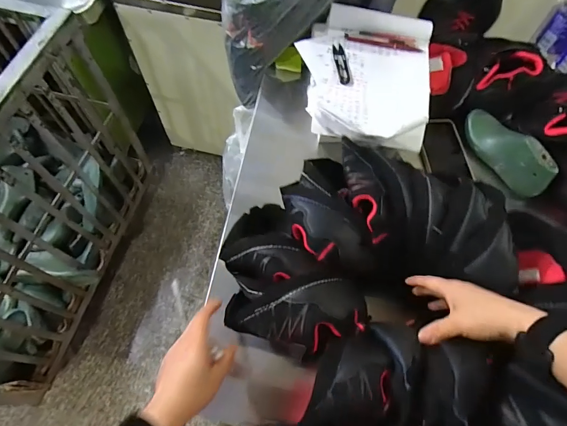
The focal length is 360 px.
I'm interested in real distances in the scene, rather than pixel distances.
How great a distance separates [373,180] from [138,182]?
38.54 inches

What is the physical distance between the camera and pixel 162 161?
5.182 feet

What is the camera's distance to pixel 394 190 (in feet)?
1.52

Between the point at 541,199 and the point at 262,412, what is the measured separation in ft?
2.03

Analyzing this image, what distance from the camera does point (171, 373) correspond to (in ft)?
1.23

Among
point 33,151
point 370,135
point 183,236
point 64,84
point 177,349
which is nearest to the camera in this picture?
point 177,349

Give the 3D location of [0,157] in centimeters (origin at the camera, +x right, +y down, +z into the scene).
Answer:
(-80.7, -15.8, 102.1)

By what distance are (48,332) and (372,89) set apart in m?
1.02

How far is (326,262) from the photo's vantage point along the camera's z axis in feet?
1.46

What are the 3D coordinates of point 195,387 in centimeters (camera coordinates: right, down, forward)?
(-9.2, 18.3, 37.6)

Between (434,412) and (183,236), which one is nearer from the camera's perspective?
(434,412)

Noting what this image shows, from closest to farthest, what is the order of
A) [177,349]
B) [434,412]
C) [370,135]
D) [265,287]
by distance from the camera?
[434,412] < [177,349] < [265,287] < [370,135]

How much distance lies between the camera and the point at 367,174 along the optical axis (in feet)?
1.59

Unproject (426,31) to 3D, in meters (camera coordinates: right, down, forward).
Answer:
(0.270, -0.344, 0.680)

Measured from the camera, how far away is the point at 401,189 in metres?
0.46

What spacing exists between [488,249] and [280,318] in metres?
0.26

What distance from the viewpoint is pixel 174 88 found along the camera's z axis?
1.23 m

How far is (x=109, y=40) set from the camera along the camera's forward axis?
4.167 feet

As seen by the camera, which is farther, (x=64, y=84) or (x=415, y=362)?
(x=64, y=84)

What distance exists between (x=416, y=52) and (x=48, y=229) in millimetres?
1042

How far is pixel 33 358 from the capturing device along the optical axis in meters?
0.94

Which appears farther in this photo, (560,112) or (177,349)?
(560,112)

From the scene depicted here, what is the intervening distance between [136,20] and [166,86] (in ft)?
0.82
